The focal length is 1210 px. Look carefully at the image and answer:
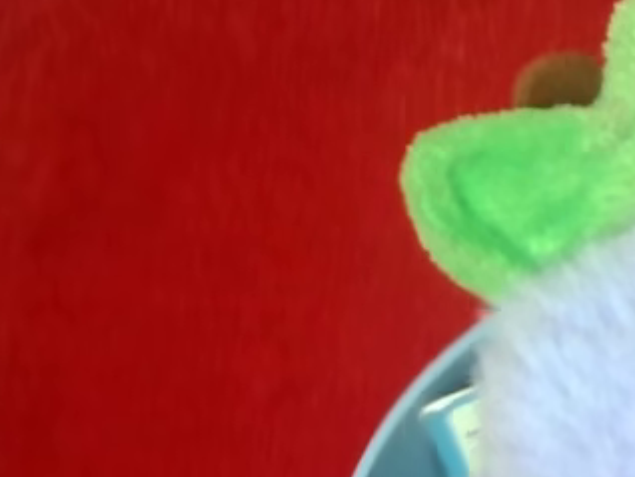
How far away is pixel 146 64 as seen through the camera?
0.975ft

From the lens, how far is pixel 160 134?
0.948 feet

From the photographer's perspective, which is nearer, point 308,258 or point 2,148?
point 308,258

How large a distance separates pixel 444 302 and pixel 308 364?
0.032m

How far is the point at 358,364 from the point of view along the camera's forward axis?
255 millimetres

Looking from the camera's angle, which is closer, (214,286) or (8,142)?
(214,286)

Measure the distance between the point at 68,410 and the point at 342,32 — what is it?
0.349ft

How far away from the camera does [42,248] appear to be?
11.24 inches

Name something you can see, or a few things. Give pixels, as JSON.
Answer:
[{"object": "green bow", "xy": [594, 154]}]

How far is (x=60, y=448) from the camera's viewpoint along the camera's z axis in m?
0.266

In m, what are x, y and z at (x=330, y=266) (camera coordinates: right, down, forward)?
(0.003, 0.006, 0.265)

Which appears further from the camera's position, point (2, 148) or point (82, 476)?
point (2, 148)

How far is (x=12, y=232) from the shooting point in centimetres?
28.9

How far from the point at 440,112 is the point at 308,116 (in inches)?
1.21

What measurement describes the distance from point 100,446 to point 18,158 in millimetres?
76

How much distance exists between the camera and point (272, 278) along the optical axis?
268 millimetres

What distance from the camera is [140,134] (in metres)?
0.290

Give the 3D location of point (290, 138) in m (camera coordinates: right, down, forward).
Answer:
(-0.006, -0.023, 0.280)
